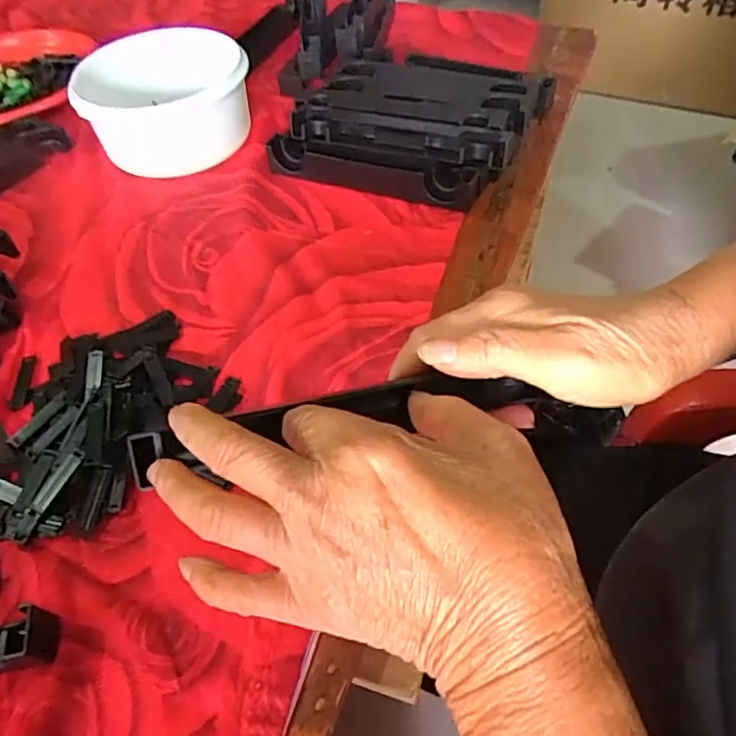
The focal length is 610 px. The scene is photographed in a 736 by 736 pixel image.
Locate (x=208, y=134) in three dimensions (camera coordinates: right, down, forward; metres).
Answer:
(-0.151, -0.220, 0.572)

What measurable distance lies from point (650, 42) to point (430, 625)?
1.532m

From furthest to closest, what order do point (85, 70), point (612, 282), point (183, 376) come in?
point (612, 282), point (85, 70), point (183, 376)

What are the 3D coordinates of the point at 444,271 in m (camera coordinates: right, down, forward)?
(0.060, -0.076, 0.476)

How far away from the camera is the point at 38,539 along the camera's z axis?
356mm

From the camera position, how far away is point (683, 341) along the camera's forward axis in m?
0.252

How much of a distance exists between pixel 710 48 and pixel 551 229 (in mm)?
558

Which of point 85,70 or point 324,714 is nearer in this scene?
point 324,714

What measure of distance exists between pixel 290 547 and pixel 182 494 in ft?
0.158

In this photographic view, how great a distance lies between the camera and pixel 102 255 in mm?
512

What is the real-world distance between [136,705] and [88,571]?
82 millimetres

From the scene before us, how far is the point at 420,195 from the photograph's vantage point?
0.528m

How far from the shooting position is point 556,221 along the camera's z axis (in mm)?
1276

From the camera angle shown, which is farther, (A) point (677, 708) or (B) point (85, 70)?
(B) point (85, 70)

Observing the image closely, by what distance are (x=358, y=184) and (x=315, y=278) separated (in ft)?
0.401

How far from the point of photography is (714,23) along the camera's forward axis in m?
1.288

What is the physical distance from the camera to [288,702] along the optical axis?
0.967ft

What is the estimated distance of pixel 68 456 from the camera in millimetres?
374

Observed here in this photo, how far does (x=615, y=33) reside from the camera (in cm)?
133.8

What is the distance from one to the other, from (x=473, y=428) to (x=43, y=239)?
0.459m

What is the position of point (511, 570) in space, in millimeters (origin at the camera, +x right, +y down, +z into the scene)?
(45, 63, 189)

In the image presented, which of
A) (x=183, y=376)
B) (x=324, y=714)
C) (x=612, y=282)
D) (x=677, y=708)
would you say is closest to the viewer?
(x=677, y=708)

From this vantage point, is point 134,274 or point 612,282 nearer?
point 134,274
